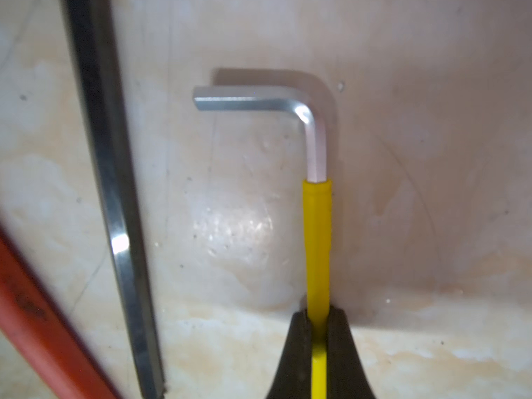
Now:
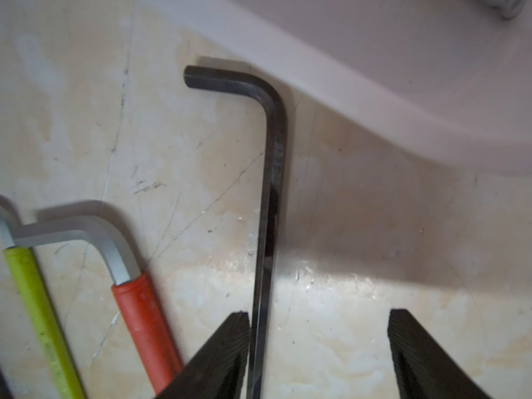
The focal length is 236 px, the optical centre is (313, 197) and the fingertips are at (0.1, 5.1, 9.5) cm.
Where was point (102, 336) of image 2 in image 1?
out of view
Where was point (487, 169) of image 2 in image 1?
out of view
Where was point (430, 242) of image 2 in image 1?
[355, 106]
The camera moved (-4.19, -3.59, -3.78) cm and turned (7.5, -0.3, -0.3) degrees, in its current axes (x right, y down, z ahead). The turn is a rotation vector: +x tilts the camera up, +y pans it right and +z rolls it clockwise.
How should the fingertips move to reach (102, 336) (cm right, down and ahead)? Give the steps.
In image 1: out of view, so can't triangulate
Estimated depth ≈ 13.4 cm
Right of the camera ≈ -12.1 cm
Down from the camera ≈ 7.4 cm
Offset = (right, down, depth) − fingertips = (-12.1, 7.4, 13.4) − (0.1, 5.1, 9.5) = (-12.2, 2.3, 3.9) cm
Would closing now pinch that exact spot? no
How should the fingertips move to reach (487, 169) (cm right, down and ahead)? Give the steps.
In image 1: out of view, so can't triangulate
Estimated depth ≈ 10.2 cm
Right of the camera = (x − centre x) × depth / focal length = (487 − 313) × 10.2 / 236 = 7.5 cm
Down from the camera = (y − centre y) × depth / focal length = (169 − 197) × 10.2 / 236 = -1.2 cm
Offset = (right, down, depth) − fingertips = (7.5, -1.2, 10.2) − (0.1, 5.1, 9.5) = (7.4, -6.3, 0.7) cm
Would closing now pinch that exact spot? no
